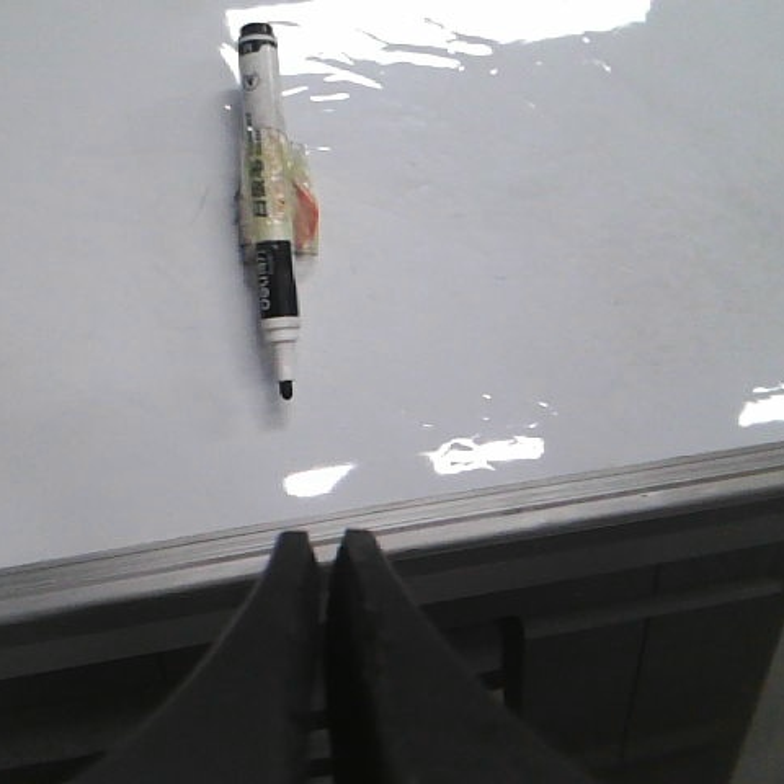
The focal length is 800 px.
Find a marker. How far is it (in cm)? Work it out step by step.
Pixel: (270, 229)
Endpoints: (248, 213), (290, 209)
Apparent size = √((290 - 248)² + (213 - 209)²) = 42 px
Real size ≈ 1.5 cm
Distance from the camera = focal length · real size / apparent size = 800 · 1.5 / 42 = 28.6 cm
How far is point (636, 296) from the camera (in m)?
0.328
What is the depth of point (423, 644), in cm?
8.3
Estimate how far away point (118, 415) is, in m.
0.300
